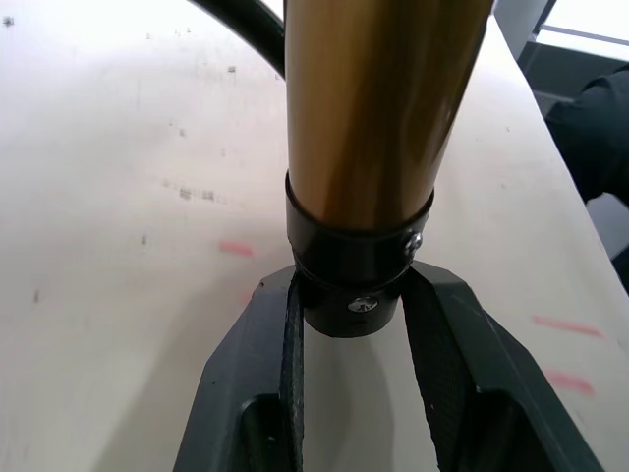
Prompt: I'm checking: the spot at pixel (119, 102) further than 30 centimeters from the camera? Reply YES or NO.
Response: NO

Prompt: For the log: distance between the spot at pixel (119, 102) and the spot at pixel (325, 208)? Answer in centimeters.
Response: The distance is about 14.3 centimeters.

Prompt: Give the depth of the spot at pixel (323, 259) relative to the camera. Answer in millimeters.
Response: 76 millimeters, roughly.

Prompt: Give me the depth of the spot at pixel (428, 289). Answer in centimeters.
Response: I'd estimate 7.9 centimeters.

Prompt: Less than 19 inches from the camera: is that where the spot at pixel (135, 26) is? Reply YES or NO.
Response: YES

